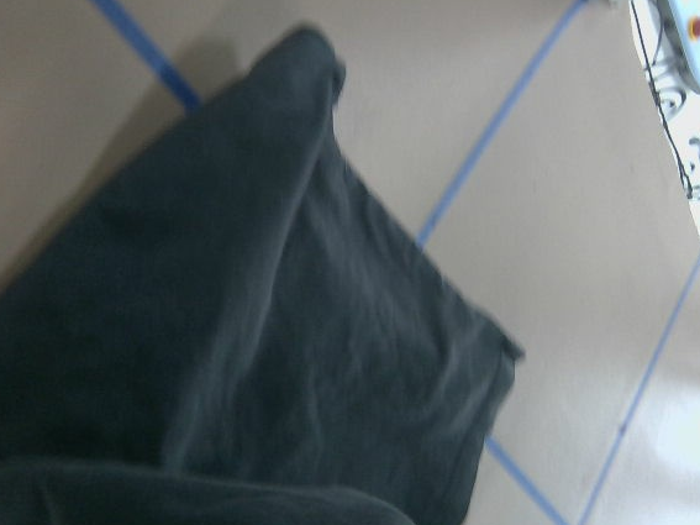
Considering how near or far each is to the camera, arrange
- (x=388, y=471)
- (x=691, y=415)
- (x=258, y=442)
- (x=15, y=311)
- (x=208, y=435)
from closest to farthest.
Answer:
1. (x=15, y=311)
2. (x=208, y=435)
3. (x=258, y=442)
4. (x=388, y=471)
5. (x=691, y=415)

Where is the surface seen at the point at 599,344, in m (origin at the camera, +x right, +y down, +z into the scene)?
(0.259, 0.085, 0.591)

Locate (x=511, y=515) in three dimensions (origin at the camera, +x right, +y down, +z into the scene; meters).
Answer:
(0.148, 0.231, 0.519)

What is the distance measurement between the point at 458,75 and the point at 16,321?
32.3 centimetres

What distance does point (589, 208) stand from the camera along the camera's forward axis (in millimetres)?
552

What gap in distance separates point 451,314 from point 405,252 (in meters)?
0.069

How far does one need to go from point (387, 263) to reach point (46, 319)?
205mm

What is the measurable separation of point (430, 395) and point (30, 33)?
1.072 feet

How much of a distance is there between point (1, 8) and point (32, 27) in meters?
0.013

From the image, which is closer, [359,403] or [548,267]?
[359,403]

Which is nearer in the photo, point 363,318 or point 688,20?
point 363,318

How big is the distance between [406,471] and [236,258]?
22.2 cm

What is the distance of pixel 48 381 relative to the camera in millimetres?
250

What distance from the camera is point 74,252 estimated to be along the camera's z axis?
0.254m

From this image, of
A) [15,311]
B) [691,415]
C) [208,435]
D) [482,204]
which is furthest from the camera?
[691,415]

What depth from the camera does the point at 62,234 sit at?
0.252 m

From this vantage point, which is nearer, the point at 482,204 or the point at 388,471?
the point at 388,471

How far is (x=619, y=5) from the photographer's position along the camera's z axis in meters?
0.528

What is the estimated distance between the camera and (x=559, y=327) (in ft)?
1.771

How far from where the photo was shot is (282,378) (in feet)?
1.096

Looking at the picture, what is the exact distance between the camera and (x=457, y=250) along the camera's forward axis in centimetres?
43.6

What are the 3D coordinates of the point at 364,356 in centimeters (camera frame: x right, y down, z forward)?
(1.0, 6.1, 37.4)

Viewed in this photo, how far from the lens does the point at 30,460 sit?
24.3 centimetres
